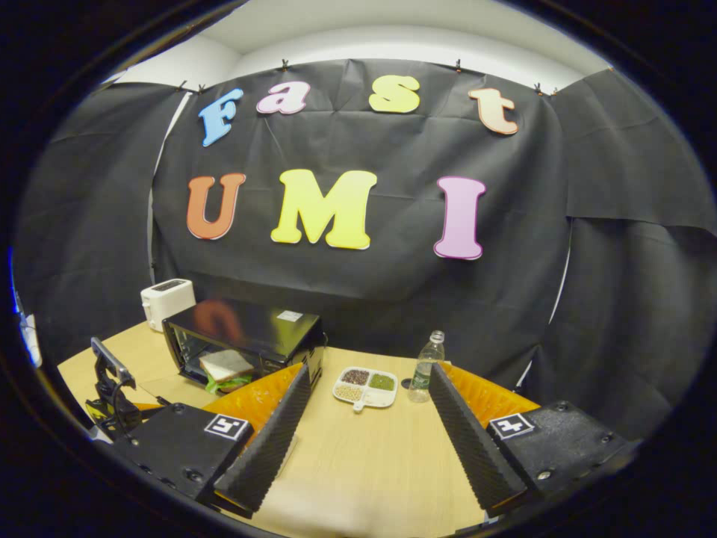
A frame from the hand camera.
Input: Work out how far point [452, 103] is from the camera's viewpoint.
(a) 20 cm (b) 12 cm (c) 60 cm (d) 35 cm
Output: (c) 60 cm
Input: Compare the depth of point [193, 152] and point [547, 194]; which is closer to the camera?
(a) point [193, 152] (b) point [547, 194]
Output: (b) point [547, 194]
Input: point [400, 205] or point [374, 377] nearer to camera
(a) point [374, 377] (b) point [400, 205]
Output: (a) point [374, 377]
